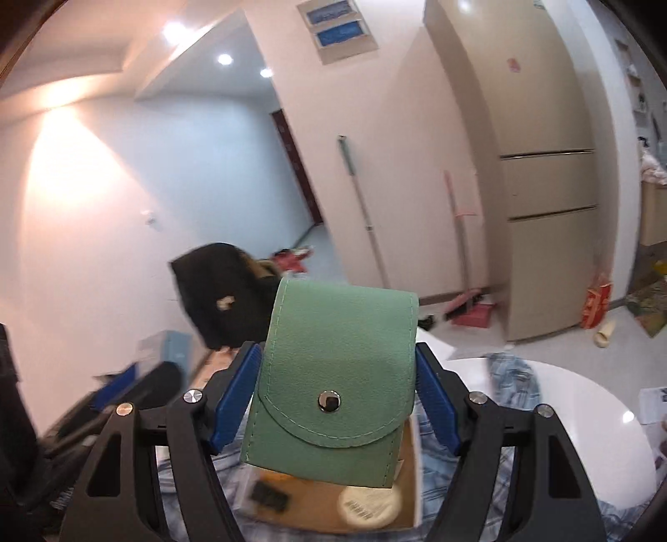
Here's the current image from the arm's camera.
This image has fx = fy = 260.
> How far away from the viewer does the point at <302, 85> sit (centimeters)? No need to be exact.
115 centimeters
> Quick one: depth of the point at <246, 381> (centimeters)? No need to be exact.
9 centimeters
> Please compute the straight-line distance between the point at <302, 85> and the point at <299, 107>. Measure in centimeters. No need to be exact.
14 centimeters
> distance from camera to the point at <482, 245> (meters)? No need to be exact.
1.35 meters
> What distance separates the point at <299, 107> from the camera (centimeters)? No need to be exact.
123 centimeters
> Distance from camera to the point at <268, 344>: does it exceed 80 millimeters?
yes
